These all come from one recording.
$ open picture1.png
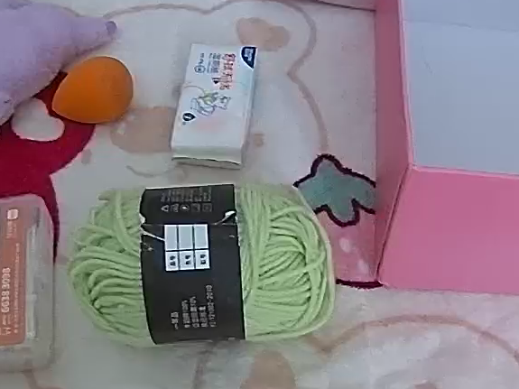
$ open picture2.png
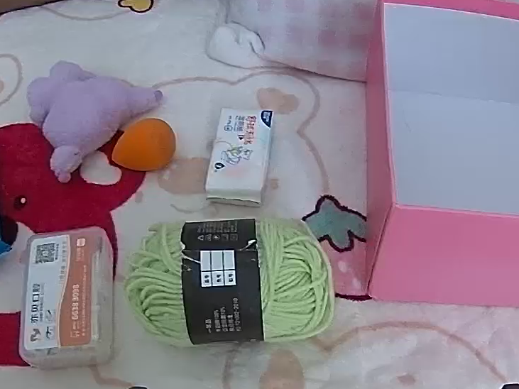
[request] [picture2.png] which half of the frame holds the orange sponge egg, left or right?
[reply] left
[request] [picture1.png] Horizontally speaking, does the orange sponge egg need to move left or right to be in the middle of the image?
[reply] right
